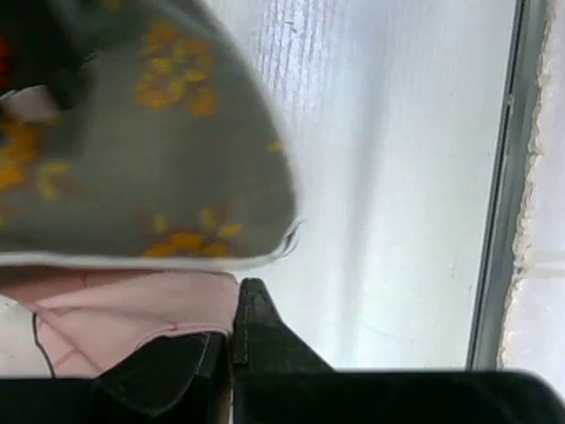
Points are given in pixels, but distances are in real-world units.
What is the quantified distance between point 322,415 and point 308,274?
0.230 meters

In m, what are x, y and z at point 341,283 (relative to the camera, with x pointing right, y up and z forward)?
(0.029, -0.036, 0.269)

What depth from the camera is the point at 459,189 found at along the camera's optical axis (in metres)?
0.290

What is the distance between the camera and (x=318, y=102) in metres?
0.253

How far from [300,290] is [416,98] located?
0.111 m

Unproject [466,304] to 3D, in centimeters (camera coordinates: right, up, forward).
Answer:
(10.2, -5.1, 30.1)

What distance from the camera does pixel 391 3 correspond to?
261mm

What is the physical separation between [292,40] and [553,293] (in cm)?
21.2

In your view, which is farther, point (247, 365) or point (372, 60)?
point (372, 60)

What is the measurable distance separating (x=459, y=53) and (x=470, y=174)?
0.063 metres

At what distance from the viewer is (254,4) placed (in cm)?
23.6

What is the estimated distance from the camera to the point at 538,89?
0.301m

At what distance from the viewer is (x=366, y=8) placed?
0.257 m

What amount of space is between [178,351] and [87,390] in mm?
59

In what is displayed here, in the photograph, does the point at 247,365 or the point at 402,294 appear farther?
the point at 402,294

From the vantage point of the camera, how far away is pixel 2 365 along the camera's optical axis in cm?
19.1

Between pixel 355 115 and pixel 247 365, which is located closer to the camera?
pixel 247 365

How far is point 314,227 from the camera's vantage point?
0.259m

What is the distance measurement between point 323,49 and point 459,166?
9.7 centimetres

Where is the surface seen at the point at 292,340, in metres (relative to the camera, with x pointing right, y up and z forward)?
(0.002, -0.024, 0.098)

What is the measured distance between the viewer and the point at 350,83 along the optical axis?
0.847 ft
